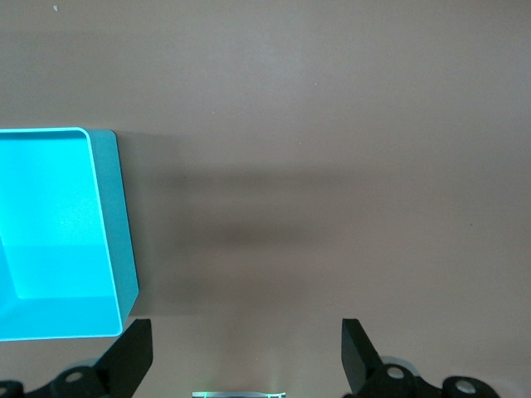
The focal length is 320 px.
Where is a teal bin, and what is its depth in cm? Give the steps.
Position in the image: (116, 232)
Edges: (69, 128), (69, 337)
Apparent size = 337 - 128 = 209 px
Actual size: about 33.4 cm
Depth = focal length * actual size / apparent size = 320 * 33.4 / 209 = 51.1 cm
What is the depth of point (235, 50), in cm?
48.0
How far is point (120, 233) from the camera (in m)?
0.511
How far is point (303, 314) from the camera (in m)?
0.619
